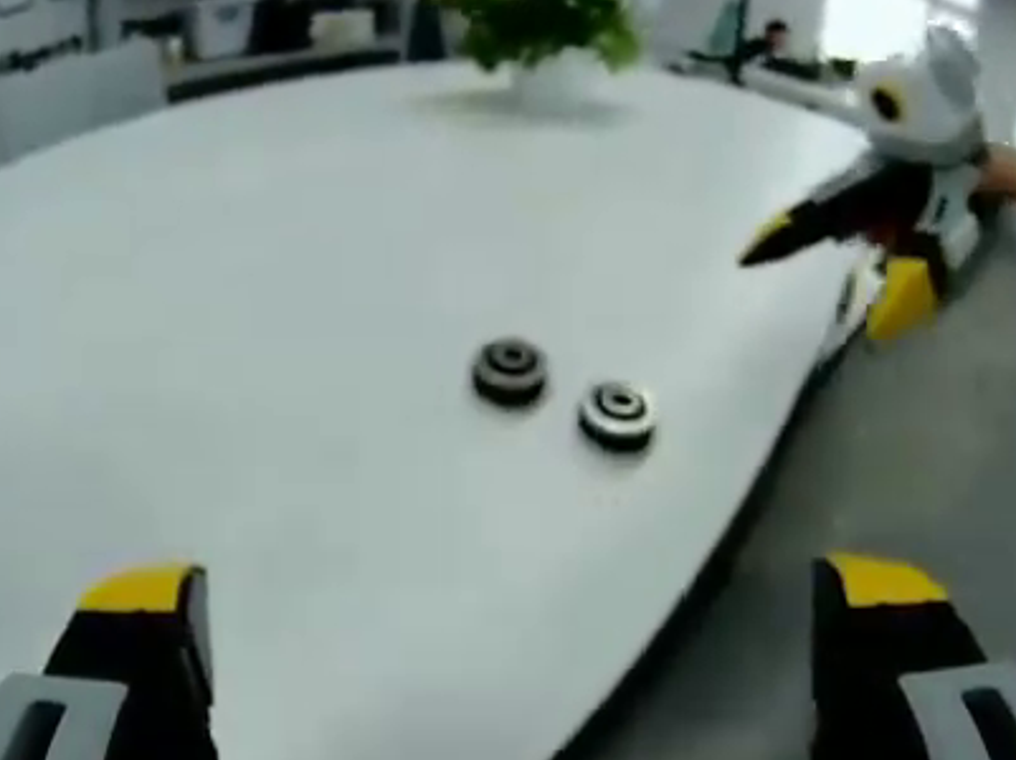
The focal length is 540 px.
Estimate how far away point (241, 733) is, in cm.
13.7
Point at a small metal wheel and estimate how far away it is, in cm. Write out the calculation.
Pixel: (513, 368)
Edge pixels: (472, 372), (546, 372)
Size in pixels = 546 − 472 = 74 px
Actual size ≈ 4.0 cm
Depth = focal length × actual size ÷ size in pixels = 540 × 4.0 ÷ 74 = 29.2 cm
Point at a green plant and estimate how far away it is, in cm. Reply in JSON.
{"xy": [528, 11], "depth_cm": 78.5}
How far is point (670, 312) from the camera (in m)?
0.390
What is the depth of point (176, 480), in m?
0.228
